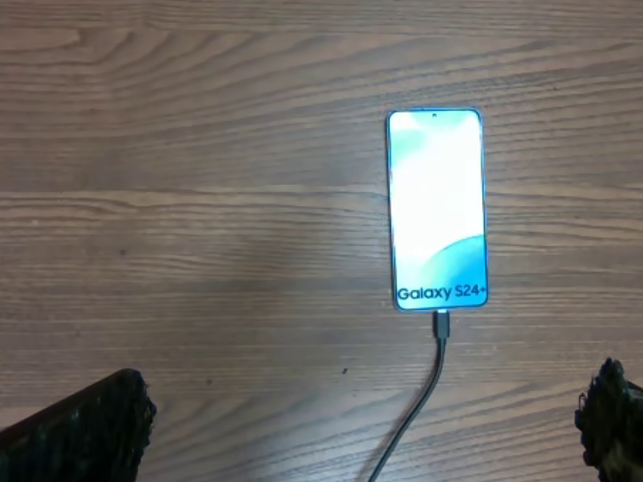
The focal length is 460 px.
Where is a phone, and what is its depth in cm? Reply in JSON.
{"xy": [436, 152], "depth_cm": 36.3}
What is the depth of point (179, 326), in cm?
35.2
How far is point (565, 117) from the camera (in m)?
0.38
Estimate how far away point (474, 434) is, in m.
0.37
